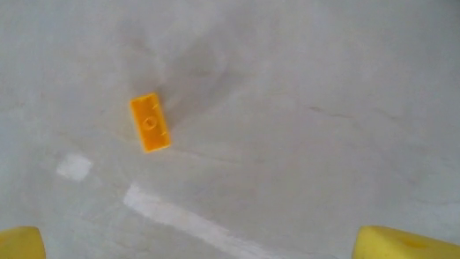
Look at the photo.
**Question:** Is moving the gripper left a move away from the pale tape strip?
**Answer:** Yes.

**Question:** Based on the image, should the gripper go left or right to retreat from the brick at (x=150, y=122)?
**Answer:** Right.

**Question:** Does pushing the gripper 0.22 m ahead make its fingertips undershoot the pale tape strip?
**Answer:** No.

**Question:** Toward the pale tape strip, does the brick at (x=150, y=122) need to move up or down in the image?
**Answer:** Down.

